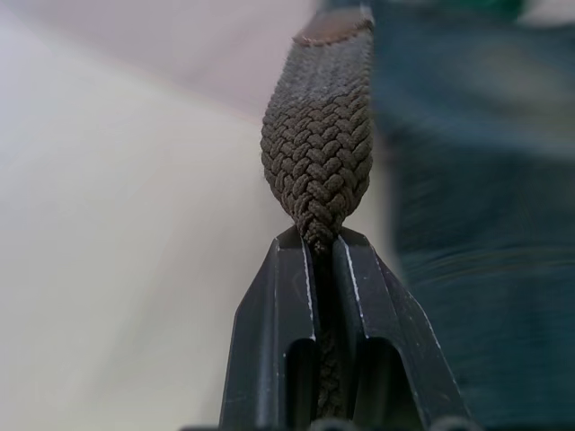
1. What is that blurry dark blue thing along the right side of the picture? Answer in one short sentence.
It looks like a piece of dark blue denim fabric.
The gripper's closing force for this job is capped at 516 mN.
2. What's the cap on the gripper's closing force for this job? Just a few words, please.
516 mN
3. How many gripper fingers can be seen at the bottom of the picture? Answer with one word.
Two
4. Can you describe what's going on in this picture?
A dark gripper is closed around a dark brown braided strap that looks like a belt. Behind it, out of focus, are a pale surface on the left and dark blue fabric that looks like denim on the right.
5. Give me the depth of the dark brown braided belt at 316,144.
9.0 cm
